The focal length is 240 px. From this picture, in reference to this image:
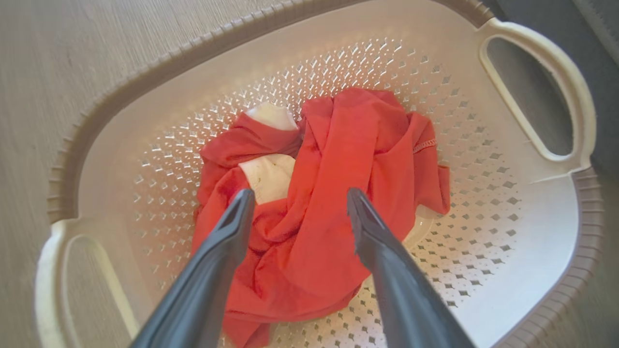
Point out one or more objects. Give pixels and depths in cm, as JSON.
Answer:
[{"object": "red clothing", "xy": [338, 159], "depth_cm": 18.6}, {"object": "basket", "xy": [508, 218], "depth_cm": 18.1}]

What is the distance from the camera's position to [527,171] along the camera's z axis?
0.162 metres

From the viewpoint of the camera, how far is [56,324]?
0.098 meters

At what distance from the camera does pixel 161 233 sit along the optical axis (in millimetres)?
187

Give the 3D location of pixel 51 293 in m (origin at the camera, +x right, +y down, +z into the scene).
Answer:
(-0.119, 0.059, 0.103)

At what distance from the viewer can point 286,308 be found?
18.8 cm

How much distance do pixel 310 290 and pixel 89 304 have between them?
0.245 m

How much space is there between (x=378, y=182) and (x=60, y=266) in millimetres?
199

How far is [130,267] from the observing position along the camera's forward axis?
0.150 m

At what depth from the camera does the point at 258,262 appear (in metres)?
0.193

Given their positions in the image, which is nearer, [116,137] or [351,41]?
[116,137]

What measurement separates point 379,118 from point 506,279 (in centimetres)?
15.1

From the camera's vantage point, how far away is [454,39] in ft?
0.538

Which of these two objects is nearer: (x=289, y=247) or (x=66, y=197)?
(x=66, y=197)

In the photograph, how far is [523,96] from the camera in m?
0.333

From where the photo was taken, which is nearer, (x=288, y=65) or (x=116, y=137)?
(x=116, y=137)

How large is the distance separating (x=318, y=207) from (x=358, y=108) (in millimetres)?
89

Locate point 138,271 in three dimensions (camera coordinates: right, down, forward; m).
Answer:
(-0.113, 0.070, 0.155)
